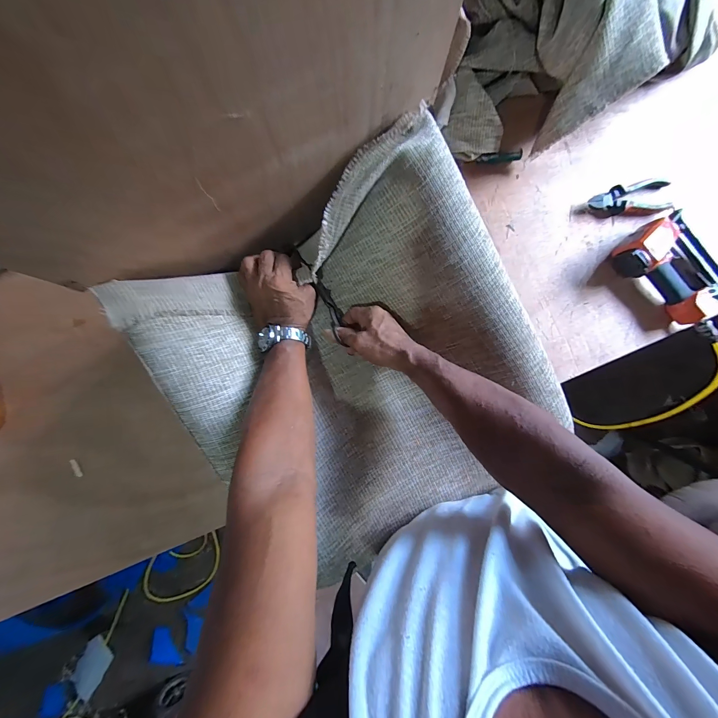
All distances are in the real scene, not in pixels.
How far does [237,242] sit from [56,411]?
0.47m

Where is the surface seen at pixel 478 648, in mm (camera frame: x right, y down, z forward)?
(76, 184, 194)

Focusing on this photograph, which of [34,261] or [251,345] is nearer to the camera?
[34,261]

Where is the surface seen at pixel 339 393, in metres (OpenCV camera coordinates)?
(-0.030, 0.052, 0.460)

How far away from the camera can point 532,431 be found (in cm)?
30.9

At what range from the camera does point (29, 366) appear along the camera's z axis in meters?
0.55

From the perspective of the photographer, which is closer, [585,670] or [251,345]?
[585,670]

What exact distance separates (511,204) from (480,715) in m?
0.68

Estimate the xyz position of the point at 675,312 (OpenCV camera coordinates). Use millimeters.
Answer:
(599, -88, 578)

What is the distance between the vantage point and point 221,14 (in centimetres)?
19.7

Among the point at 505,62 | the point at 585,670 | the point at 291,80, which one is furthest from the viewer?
the point at 505,62

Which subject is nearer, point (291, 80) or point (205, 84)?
point (205, 84)

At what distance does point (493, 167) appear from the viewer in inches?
23.15

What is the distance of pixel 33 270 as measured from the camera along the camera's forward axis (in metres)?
0.30

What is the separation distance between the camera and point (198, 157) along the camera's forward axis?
0.28 m

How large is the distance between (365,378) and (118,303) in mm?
328

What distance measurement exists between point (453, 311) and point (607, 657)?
341 mm

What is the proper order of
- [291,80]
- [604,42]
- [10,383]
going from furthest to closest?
[10,383], [604,42], [291,80]

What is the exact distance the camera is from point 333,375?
0.47 m

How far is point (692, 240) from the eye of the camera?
0.56m

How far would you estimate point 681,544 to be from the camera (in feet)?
0.68

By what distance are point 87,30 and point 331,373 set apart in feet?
1.24

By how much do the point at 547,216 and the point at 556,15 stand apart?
11.02 inches
